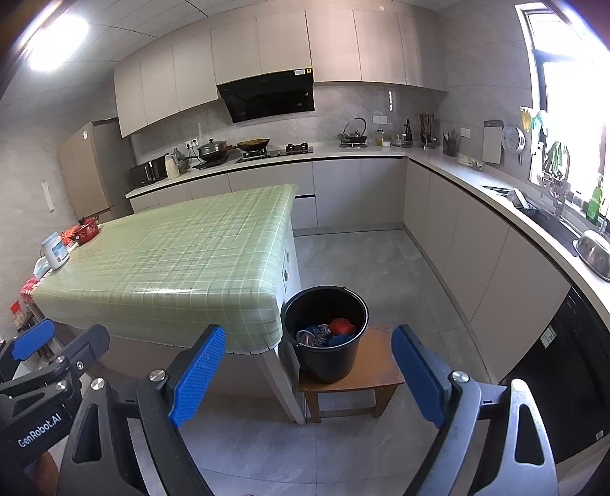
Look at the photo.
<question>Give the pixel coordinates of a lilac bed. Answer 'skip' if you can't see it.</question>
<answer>skip</answer>
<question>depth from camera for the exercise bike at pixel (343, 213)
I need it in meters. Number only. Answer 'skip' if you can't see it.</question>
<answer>skip</answer>
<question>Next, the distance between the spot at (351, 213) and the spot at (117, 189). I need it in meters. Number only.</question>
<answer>2.59</answer>
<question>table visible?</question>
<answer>Yes.</answer>
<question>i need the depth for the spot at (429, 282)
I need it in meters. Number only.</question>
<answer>1.57</answer>
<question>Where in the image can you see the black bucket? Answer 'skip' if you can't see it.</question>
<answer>(326, 336)</answer>
